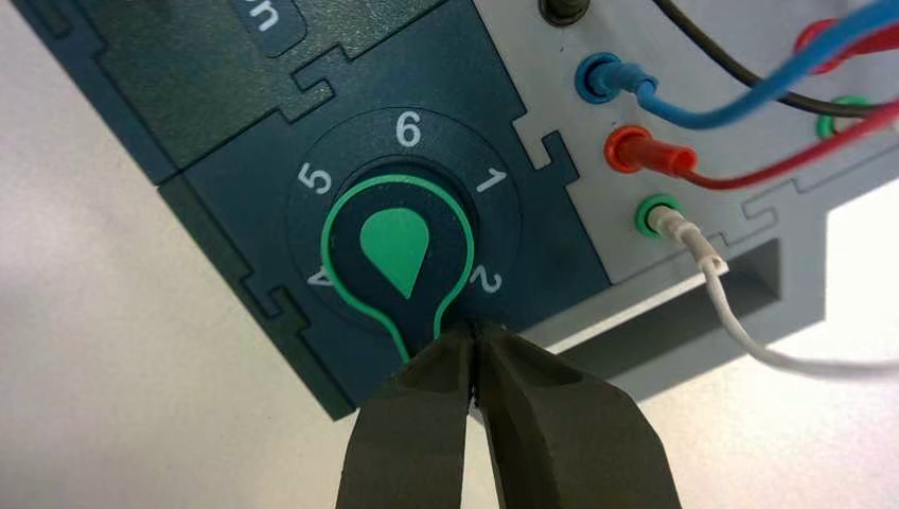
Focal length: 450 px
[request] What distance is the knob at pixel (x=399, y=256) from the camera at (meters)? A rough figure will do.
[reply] It's 0.12 meters away.
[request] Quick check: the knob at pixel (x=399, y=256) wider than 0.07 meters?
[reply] nope
